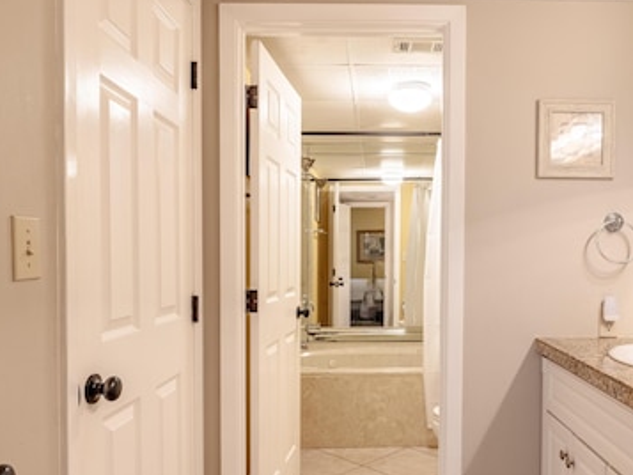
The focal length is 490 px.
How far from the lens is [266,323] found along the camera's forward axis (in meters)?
2.08

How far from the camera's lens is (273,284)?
2.19 m

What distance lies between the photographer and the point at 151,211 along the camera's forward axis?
4.89 feet

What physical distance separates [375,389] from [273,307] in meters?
1.20

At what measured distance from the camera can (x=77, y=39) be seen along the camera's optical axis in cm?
116

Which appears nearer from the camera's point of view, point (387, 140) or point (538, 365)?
point (538, 365)

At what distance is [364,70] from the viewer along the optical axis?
8.54 ft

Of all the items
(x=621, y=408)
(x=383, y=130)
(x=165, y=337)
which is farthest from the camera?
(x=383, y=130)

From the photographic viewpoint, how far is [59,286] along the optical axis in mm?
1082

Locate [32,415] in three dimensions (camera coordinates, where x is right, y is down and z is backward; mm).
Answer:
(-534, 347, -1005)

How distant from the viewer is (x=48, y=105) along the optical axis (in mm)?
1083

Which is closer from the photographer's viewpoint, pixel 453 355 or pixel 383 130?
pixel 453 355

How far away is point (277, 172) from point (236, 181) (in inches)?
15.5

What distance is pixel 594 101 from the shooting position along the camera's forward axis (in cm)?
176

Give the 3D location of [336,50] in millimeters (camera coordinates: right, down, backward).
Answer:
(114, -886, -2396)

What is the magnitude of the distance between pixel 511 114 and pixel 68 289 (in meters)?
1.56

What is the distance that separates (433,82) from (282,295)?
4.73 feet

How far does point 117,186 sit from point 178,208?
37 cm

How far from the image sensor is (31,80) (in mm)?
1042

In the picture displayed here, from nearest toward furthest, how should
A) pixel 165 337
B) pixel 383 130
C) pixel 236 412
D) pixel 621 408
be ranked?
pixel 621 408
pixel 165 337
pixel 236 412
pixel 383 130

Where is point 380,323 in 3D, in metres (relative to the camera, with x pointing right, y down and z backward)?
(0.60, 0.78, -4.31)

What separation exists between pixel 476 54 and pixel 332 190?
104 inches

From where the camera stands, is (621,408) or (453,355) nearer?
(621,408)
